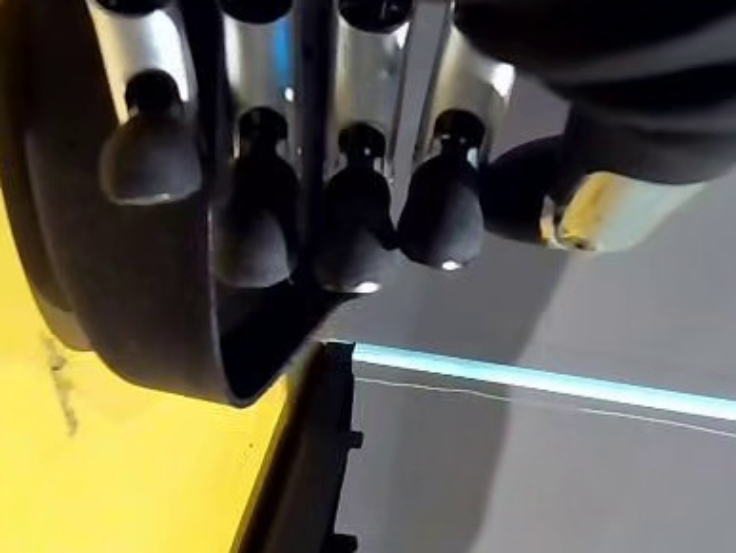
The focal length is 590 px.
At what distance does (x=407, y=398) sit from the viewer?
94.8 centimetres

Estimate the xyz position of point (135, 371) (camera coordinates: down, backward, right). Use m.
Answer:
(0.027, -0.162, -0.066)

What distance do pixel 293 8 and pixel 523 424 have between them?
91.9cm

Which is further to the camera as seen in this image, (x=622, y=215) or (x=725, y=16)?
(x=622, y=215)

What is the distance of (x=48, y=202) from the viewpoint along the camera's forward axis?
0.467 feet

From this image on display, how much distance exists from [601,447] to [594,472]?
51 millimetres

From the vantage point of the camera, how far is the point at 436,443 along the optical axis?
3.217 feet

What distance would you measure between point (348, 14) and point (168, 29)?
1.16 inches

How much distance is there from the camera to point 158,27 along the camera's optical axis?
9.5 cm

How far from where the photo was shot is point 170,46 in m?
0.097

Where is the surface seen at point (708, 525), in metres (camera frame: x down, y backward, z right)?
(0.393, -0.958, 0.532)

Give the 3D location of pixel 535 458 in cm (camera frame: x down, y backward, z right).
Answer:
(29.5, -96.4, 26.7)

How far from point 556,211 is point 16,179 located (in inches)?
5.10

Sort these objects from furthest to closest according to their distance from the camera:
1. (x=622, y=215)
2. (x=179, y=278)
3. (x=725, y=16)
(x=179, y=278) → (x=622, y=215) → (x=725, y=16)

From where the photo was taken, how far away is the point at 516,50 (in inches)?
2.57

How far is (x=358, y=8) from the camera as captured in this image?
100mm

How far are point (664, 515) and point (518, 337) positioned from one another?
394mm

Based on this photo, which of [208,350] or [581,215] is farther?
[208,350]

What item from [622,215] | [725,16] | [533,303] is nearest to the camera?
[725,16]

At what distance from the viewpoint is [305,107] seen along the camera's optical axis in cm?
11.5

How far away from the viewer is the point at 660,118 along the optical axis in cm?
7.1

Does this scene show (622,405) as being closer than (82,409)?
No

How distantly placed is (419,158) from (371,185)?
0.50 inches
